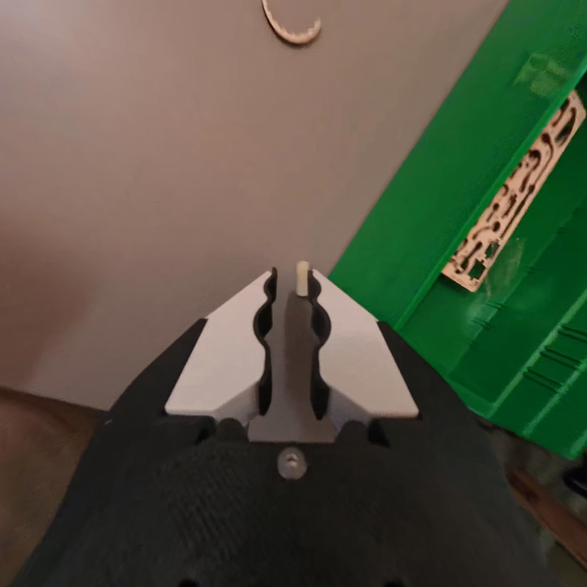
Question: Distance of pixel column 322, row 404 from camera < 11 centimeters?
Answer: yes

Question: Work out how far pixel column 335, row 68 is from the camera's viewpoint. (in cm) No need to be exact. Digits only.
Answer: 16

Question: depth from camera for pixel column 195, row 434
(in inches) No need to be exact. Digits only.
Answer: 2

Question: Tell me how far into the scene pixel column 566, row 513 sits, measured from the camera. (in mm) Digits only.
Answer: 1522

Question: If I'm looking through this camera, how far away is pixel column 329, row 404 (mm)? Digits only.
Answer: 74

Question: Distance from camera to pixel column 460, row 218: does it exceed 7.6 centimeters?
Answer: yes

